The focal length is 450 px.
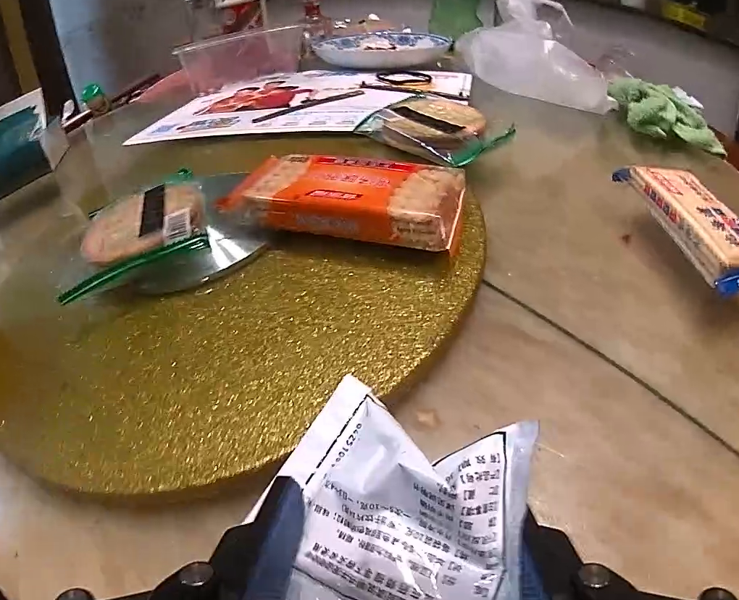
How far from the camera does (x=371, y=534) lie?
0.322 feet

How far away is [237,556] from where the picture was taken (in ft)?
0.257

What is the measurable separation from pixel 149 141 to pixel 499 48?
35.2 cm

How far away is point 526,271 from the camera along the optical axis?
0.229 meters

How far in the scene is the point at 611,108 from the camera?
392mm

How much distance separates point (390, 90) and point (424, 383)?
333 mm

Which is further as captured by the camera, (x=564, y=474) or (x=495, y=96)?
(x=495, y=96)

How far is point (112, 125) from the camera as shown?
1.783 ft

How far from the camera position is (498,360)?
0.186 meters

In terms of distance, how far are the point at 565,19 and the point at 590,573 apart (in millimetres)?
666

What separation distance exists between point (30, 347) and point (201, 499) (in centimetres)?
14.2

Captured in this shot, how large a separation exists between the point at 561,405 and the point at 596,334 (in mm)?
48

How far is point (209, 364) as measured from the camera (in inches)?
6.87

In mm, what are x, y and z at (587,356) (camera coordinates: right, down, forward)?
(98, 23, 184)

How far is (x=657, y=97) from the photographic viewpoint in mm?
345

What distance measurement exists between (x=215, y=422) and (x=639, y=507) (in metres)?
0.162

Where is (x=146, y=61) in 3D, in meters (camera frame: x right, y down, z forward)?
(-0.861, -0.963, 1.412)

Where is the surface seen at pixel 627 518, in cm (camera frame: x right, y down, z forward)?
(9.3, 7.6, 12.8)

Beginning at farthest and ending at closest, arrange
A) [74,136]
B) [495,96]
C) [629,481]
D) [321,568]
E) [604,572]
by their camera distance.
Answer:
[74,136]
[495,96]
[629,481]
[321,568]
[604,572]

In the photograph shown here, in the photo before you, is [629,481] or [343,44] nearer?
[629,481]

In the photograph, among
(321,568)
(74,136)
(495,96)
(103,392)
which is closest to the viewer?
(321,568)

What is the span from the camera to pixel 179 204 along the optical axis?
22.7 centimetres

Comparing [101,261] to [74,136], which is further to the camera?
[74,136]
